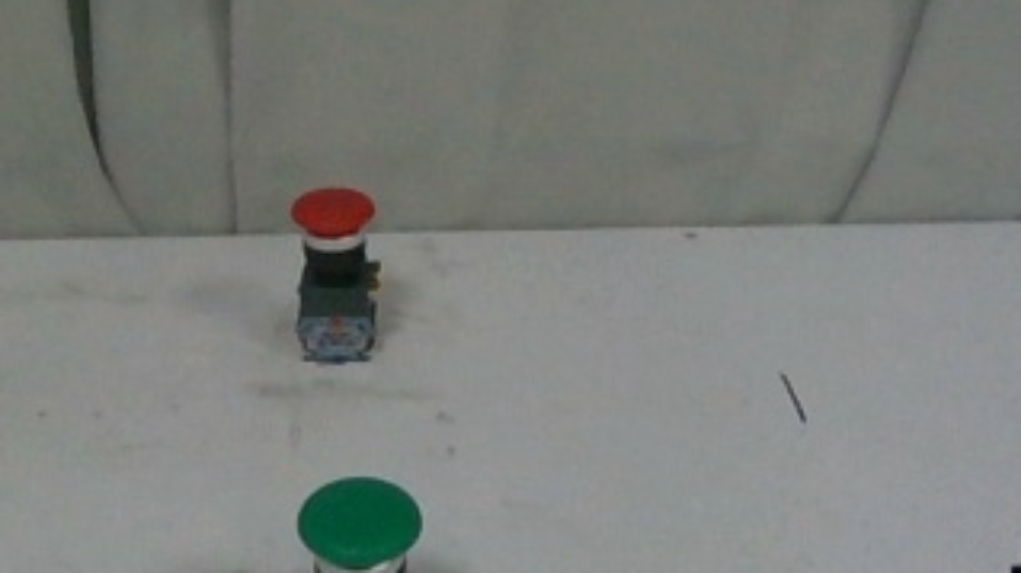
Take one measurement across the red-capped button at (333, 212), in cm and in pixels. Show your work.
True span ≈ 3.6 cm
Edges: (292, 212), (372, 212)
Span in pixels = 372 − 292 = 80 px
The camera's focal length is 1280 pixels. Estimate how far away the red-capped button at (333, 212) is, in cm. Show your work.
Depth = focal length × true span ÷ span in pixels = 1280 × 3.6 ÷ 80 = 57.6 cm
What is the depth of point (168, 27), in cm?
61.9
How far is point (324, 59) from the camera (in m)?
0.631
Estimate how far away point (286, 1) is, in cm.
61.1
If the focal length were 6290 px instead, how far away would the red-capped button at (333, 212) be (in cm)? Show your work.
Depth = focal length × true span ÷ span in pixels = 6290 × 3.6 ÷ 80 = 283.1 cm
